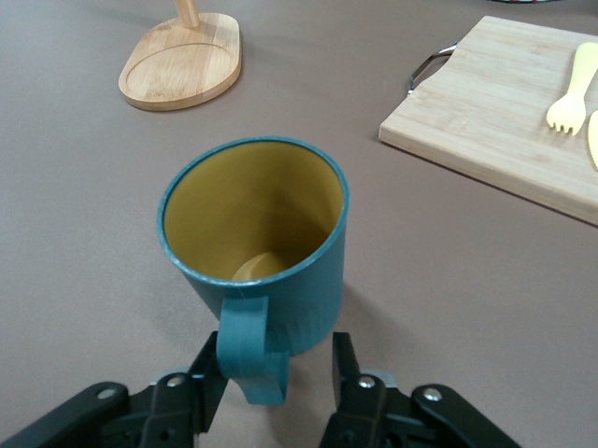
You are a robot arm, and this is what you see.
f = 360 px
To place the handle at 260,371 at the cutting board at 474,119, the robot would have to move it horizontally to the right in the image.
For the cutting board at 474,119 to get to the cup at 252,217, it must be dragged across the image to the left.
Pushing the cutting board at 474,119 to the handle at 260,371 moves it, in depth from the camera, closer
